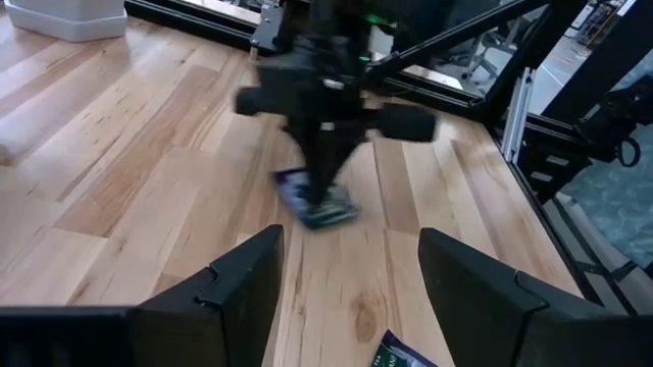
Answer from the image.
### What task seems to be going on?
Picking up or moving small packets

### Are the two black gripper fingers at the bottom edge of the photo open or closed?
The two gripper fingers are open, with a wide gap between them.

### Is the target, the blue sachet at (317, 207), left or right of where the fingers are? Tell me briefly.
From what I can see, left.

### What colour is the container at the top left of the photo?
The container is white.

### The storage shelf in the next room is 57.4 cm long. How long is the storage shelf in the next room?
The storage shelf in the next room is 57.4 cm long.

